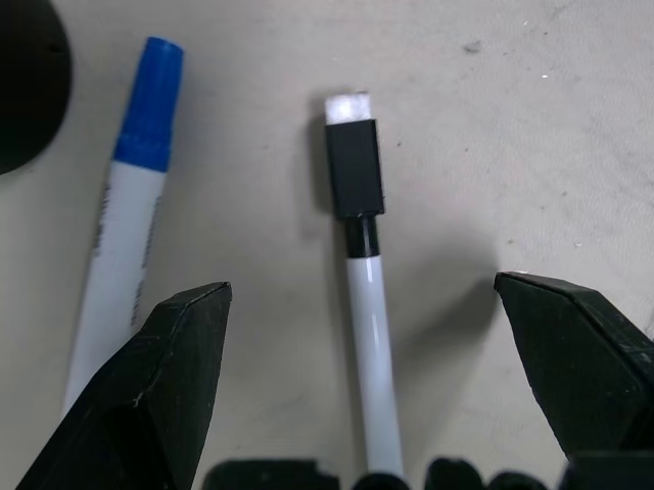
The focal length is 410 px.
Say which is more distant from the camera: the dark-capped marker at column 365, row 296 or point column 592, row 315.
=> dark-capped marker at column 365, row 296
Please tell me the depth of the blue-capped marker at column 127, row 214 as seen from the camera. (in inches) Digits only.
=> 4.1
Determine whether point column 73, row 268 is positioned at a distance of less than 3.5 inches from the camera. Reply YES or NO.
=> NO
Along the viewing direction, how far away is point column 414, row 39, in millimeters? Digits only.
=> 107
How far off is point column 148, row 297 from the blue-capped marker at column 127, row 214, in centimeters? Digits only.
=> 2.5
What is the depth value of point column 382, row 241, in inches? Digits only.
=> 4.3
